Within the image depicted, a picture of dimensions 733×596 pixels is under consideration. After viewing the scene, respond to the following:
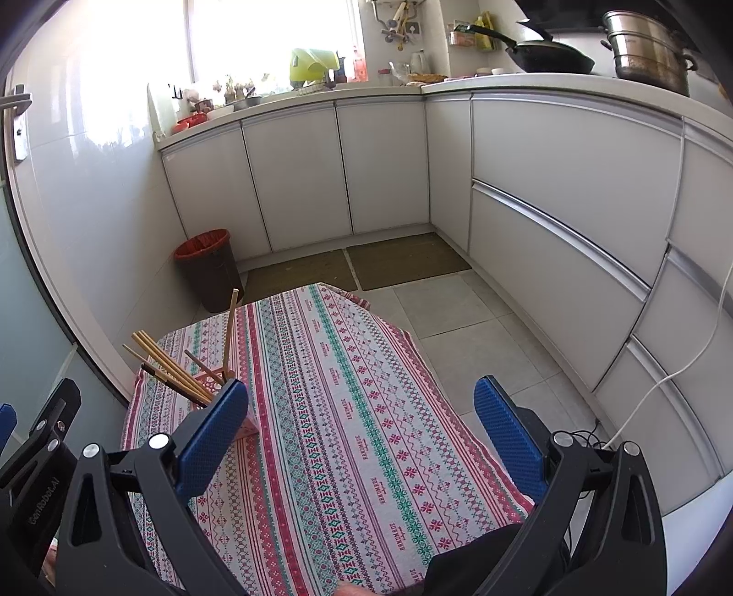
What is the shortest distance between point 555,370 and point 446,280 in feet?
1.88

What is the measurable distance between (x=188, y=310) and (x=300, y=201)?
705mm

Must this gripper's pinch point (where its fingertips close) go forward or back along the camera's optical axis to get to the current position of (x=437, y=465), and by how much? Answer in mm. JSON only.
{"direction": "forward", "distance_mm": 202}

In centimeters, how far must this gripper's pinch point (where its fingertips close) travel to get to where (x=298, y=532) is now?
30.9

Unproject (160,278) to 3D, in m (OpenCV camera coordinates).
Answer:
(-0.777, -0.094, 0.884)

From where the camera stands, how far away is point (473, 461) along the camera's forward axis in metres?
0.32

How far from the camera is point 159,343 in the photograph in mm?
599

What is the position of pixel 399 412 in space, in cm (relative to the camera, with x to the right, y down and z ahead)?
(5.8, 16.8, 41.0)

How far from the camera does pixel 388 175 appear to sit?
121.5 cm

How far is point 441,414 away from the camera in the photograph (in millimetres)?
397

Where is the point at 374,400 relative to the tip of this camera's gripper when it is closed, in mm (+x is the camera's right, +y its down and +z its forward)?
(19, 119, 305)

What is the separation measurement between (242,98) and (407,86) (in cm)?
101.0

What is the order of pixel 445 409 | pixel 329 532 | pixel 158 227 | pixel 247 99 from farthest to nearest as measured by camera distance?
pixel 247 99 → pixel 158 227 → pixel 445 409 → pixel 329 532

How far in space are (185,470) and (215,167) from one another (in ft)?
4.22

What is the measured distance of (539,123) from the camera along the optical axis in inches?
19.39

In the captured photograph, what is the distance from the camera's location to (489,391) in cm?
9.7

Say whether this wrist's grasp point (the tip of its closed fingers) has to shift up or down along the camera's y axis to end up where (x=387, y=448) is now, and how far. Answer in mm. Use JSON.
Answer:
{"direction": "down", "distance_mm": 171}

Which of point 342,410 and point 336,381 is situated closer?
point 342,410

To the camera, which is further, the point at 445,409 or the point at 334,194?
the point at 334,194

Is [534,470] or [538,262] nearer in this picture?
[534,470]

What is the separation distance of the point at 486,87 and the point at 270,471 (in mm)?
1064

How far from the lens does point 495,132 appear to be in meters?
0.68

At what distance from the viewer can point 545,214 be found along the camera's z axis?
23.73 inches

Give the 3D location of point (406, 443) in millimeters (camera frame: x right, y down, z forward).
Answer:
(64, 201, 366)

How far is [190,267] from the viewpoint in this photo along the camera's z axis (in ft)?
3.20

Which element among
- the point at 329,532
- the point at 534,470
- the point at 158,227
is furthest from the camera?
the point at 158,227

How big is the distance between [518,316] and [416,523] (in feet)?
2.70
